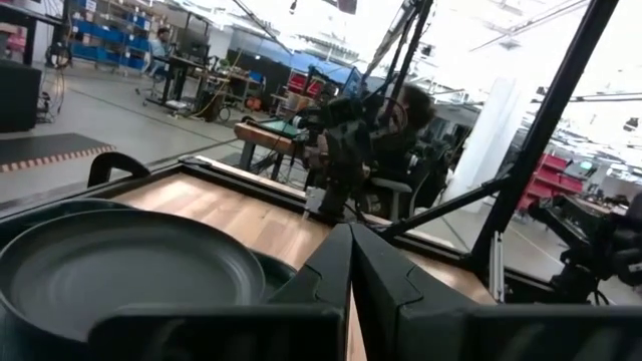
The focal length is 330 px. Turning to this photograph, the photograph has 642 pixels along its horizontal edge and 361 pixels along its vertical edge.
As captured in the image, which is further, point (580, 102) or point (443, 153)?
point (580, 102)

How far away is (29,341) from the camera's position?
25.2cm

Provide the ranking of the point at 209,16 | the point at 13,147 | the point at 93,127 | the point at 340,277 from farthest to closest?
the point at 209,16 → the point at 93,127 → the point at 13,147 → the point at 340,277

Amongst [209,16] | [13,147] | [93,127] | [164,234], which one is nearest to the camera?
[164,234]

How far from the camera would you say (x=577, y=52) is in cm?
63.4

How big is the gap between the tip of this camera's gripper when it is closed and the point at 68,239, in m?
0.406

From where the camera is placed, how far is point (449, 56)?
16.240 ft

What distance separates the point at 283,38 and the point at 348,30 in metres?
1.077

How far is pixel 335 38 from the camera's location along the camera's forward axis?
516.4cm

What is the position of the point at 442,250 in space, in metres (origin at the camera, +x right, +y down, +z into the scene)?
(0.293, 0.165, 0.795)

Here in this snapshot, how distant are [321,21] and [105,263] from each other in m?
5.474

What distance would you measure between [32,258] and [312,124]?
148.0 cm

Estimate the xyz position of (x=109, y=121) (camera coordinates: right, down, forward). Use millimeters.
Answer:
(-2744, -787, 4137)

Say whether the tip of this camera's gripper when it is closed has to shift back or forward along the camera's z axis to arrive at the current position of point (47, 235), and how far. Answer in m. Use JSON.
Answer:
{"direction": "forward", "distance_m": 0.243}

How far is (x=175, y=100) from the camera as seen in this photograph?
5.645 meters

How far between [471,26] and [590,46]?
4.909 metres

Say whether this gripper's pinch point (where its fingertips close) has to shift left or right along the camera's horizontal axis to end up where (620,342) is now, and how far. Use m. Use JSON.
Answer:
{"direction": "right", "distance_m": 0.023}

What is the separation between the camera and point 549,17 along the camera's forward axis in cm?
375.3

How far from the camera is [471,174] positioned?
475.2 cm

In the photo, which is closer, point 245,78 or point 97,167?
point 97,167

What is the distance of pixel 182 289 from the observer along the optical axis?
37.5 centimetres

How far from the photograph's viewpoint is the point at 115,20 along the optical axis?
16.264 feet

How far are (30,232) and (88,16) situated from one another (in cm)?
602.7

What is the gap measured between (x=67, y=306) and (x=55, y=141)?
11.837ft

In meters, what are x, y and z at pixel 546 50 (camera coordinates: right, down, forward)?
(2.995, -1.780, 4.315)

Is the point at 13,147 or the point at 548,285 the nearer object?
the point at 548,285

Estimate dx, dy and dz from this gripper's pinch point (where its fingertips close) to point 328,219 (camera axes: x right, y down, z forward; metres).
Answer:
(0.002, 0.064, 0.637)
